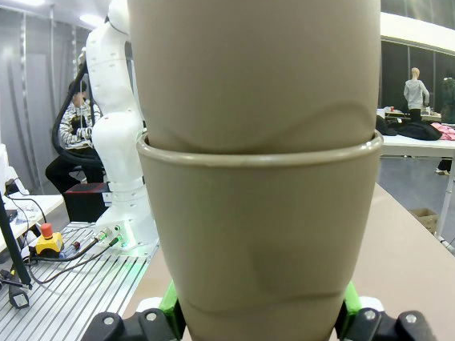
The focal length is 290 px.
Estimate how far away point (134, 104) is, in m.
0.705
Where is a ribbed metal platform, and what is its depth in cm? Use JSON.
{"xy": [33, 339], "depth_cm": 45.1}
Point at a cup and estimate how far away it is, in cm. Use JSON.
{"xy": [260, 231], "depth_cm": 7.1}
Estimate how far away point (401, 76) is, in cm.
560.1
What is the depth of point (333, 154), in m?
0.064
